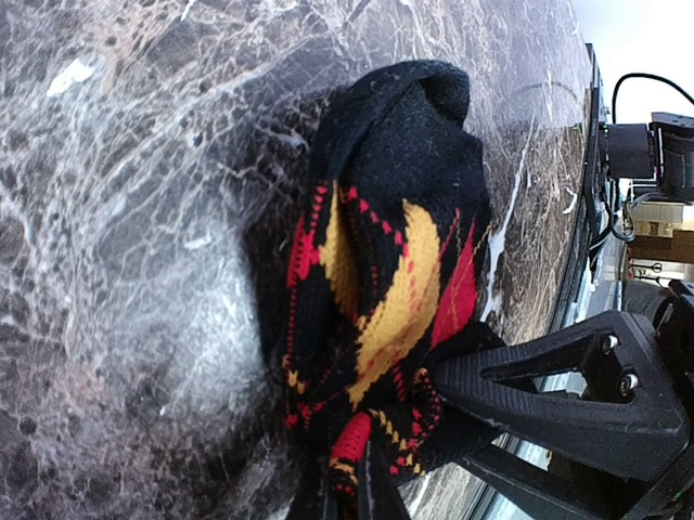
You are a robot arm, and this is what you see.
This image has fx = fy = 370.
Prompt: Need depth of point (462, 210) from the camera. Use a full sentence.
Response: The camera is separated from point (462, 210) by 10.1cm.

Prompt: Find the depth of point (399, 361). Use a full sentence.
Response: By my estimate, point (399, 361) is 9.5cm from the camera.

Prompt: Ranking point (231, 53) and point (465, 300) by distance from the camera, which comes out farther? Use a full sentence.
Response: Of point (231, 53) and point (465, 300), the more distant from the viewpoint is point (465, 300).

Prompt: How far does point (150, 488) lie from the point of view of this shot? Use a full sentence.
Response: Point (150, 488) lies at roughly 6.3cm from the camera.

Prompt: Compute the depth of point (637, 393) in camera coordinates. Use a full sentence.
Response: From the viewpoint of this photo, point (637, 393) is 7.8cm away.

